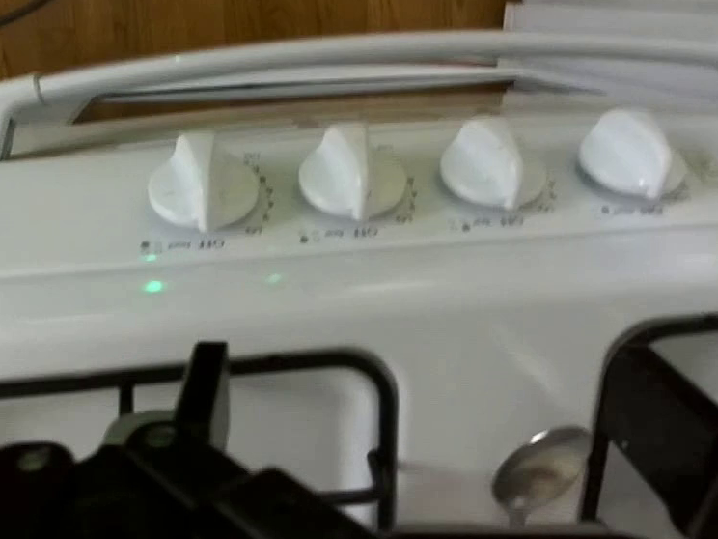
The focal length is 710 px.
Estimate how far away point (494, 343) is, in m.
0.312
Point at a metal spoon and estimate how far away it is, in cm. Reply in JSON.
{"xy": [539, 469], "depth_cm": 31.8}
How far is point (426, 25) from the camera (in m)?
1.208
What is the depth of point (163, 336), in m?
0.288
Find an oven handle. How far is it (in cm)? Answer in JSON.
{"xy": [179, 75], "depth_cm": 41.6}
